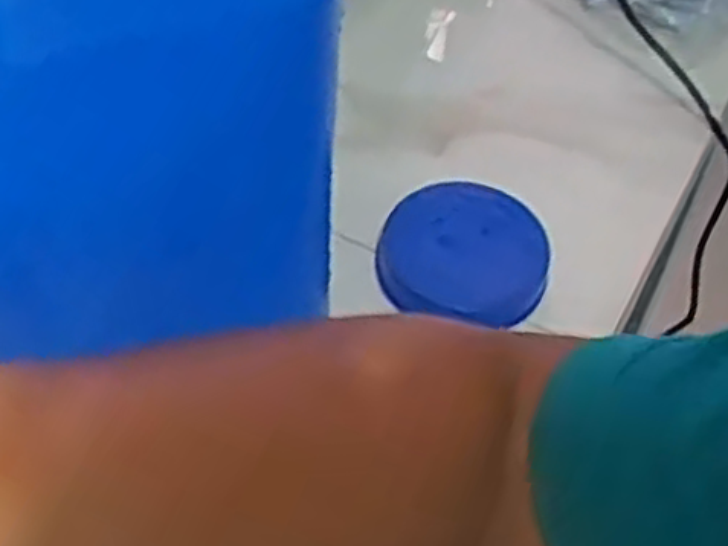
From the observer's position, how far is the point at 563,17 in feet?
3.17

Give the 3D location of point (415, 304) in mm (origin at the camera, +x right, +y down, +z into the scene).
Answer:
(36, 21, 715)

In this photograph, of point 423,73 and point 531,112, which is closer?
point 531,112

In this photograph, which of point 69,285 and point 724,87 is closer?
point 69,285

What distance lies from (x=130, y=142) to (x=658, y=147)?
0.55 m

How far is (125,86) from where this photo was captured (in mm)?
403

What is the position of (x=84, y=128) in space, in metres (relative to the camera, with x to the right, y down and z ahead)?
(-0.110, -0.057, 0.408)

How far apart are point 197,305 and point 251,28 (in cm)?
14.2

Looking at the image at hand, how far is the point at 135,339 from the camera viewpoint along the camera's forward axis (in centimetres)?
47.3

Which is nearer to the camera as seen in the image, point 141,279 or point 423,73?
point 141,279

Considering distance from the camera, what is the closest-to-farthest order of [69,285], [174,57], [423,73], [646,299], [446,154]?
1. [174,57]
2. [69,285]
3. [446,154]
4. [646,299]
5. [423,73]

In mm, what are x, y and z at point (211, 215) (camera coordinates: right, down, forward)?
(-68, -26, 463)

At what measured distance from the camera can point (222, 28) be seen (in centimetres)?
39.4

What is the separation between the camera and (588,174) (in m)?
0.84

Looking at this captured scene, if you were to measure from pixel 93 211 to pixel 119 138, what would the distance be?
0.04 metres

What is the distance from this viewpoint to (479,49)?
3.351 feet

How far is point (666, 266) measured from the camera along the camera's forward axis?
36.12 inches

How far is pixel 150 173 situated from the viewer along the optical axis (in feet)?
1.43

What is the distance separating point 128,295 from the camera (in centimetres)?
46.2

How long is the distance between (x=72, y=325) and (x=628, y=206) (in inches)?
21.67

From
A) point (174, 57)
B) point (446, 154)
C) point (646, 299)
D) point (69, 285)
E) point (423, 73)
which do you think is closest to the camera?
point (174, 57)

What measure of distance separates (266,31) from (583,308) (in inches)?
23.95

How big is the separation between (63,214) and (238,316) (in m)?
0.10
